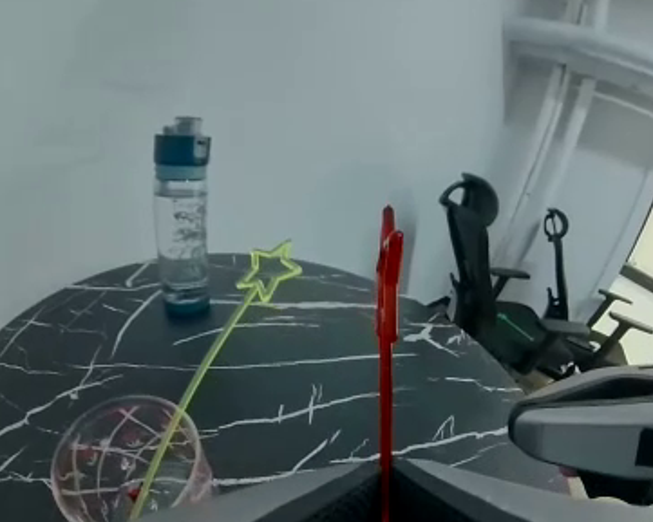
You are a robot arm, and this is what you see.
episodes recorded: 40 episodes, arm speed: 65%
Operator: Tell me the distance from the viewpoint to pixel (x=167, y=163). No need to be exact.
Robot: 32cm
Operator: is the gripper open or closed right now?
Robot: Closed, on the red stick
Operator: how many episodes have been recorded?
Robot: 40 episodes have been recorded.
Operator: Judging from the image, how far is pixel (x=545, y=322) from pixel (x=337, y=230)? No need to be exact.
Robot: 89cm
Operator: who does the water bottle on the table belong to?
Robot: Can't tell who owns the bottle from the photo.
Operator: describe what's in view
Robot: A gripper holds a red stick over a dark marble-patterned round table with a clear cup holding a yellow-green star stick and a water bottle, with black office chairs in the background.
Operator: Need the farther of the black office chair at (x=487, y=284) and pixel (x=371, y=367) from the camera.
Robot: the black office chair at (x=487, y=284)
